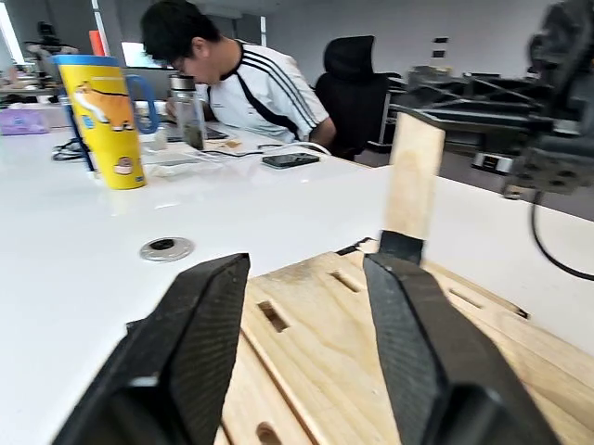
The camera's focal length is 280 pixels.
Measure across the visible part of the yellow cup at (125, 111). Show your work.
Actual span ≈ 13.8 cm
Edges: (79, 128), (153, 101)
Span in pixels = √((153 - 79)² + (128 - 101)²) = 79 px
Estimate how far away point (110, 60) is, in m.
0.440
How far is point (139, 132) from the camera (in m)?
0.540
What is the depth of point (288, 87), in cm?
104.9
